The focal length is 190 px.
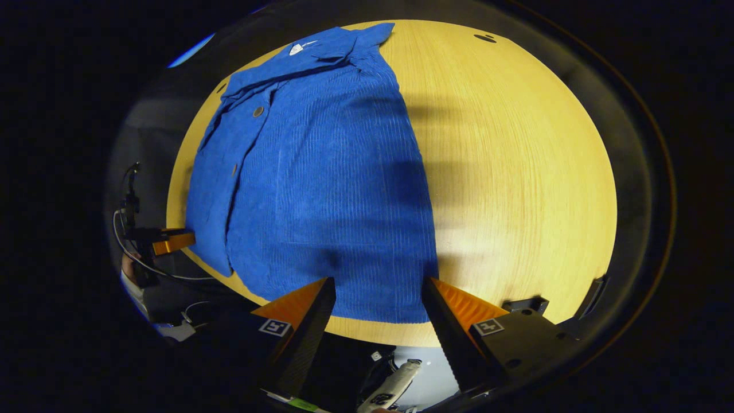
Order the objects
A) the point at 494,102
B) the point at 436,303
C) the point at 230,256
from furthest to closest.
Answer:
1. the point at 230,256
2. the point at 494,102
3. the point at 436,303

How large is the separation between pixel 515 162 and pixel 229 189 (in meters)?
0.348

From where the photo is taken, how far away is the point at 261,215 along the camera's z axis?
0.185 meters

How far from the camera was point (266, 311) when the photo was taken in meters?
0.082

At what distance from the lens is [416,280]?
5.50 inches

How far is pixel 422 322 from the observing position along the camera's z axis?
0.135 meters

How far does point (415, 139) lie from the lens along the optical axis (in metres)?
0.153

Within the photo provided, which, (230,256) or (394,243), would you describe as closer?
(394,243)

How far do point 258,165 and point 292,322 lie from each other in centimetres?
20.1

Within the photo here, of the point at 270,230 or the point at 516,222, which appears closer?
the point at 516,222

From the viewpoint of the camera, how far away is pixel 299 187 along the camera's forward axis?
0.171 meters

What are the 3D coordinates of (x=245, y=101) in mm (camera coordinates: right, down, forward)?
(-241, -243, 235)

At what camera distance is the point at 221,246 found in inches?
7.92

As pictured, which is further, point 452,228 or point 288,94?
point 288,94

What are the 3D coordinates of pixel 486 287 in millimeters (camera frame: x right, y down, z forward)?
(109, 79, 129)

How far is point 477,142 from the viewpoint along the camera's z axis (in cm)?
14.4

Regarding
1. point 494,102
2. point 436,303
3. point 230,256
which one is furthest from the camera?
point 230,256

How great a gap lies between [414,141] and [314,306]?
16.8cm

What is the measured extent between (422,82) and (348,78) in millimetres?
94

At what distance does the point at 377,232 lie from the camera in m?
0.149

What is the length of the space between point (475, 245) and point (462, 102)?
172 millimetres

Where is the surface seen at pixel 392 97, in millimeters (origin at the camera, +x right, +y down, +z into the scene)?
(26, -138, 160)

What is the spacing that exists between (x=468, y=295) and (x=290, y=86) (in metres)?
0.357
